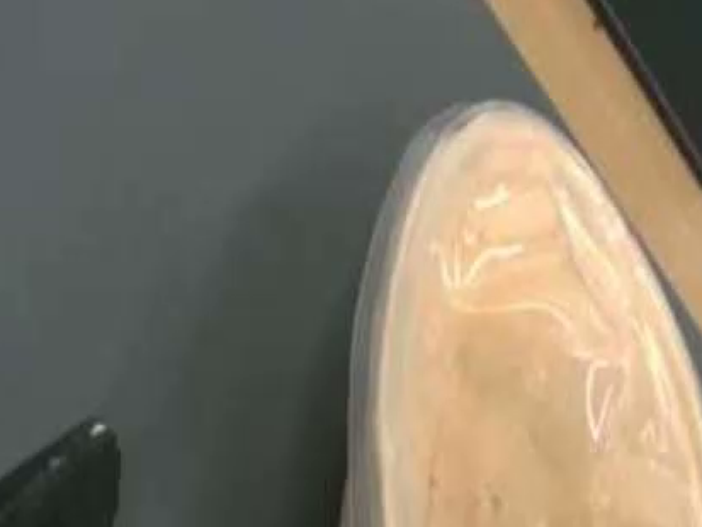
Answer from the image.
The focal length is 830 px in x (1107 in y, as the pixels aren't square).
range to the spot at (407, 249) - 19.3 cm.
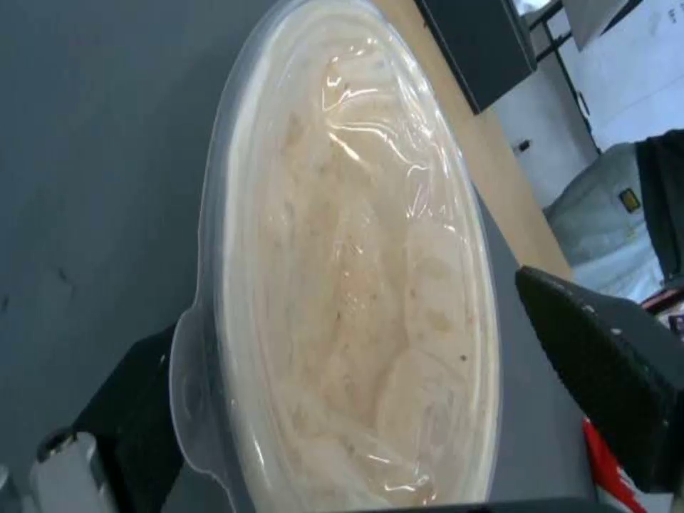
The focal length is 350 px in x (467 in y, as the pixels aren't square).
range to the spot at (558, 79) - 235.1 cm.
